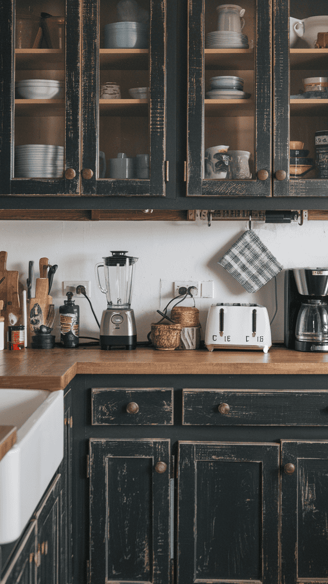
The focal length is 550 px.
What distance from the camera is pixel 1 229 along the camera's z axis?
8.05 feet

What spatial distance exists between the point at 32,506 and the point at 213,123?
149 cm

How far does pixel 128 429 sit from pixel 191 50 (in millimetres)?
1424

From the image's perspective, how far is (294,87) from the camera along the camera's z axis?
6.81 ft

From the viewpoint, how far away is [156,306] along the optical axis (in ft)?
8.05

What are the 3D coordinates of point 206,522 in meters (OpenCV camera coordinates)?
(0.14, 0.79, 1.89)

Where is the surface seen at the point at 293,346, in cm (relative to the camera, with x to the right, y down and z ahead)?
(53, 23, 227)

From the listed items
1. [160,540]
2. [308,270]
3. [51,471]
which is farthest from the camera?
[308,270]

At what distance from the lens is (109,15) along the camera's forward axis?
2075 mm

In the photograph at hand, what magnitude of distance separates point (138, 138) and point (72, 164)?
0.27m

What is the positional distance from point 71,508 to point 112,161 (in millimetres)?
1259

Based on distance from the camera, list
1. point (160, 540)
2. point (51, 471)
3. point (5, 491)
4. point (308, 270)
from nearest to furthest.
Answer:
point (5, 491)
point (51, 471)
point (160, 540)
point (308, 270)

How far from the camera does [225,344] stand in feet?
7.08

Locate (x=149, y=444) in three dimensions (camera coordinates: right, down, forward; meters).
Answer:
(-0.05, 0.52, 1.89)

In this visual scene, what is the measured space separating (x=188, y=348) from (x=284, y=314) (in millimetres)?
467

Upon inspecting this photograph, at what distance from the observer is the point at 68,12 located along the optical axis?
81.4 inches

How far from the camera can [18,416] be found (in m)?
1.69

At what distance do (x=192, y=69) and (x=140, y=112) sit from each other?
259 millimetres

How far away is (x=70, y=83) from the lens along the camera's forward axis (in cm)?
207

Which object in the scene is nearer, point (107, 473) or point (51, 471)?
point (51, 471)

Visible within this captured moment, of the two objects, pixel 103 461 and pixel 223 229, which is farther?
pixel 223 229

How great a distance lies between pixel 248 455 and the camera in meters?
1.88
